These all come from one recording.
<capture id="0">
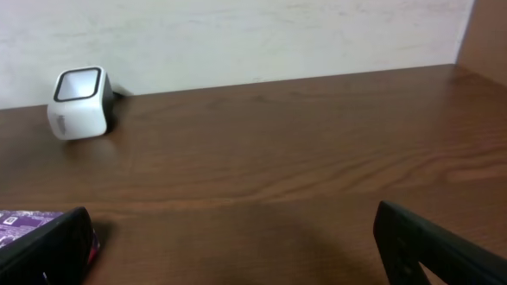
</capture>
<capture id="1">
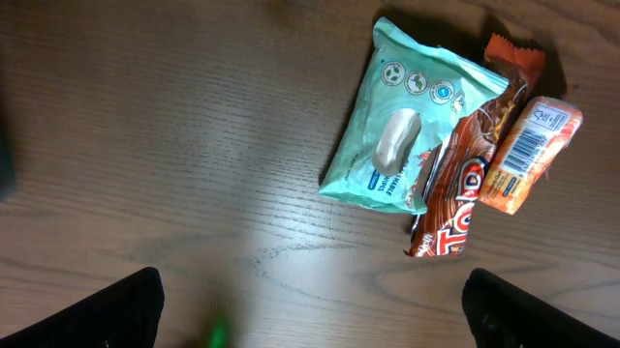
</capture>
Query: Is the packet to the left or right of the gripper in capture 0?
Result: Left.
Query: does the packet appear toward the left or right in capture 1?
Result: Right.
